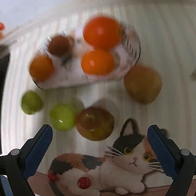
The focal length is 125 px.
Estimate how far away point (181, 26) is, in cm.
24.0
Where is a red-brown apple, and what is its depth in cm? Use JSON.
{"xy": [95, 123], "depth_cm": 19.3}
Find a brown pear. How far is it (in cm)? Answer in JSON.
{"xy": [143, 84], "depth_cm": 18.1}
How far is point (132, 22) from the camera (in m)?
0.279
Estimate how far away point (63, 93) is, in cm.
28.3
